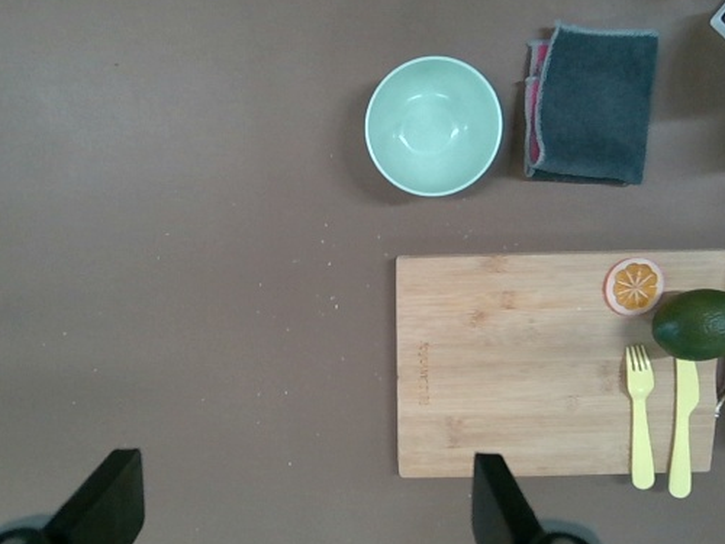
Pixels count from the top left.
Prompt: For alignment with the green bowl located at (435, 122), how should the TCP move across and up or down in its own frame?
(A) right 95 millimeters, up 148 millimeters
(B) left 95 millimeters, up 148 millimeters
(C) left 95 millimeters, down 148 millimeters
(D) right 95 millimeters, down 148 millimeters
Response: A

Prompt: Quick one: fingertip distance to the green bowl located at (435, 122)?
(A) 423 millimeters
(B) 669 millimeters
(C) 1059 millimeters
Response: A

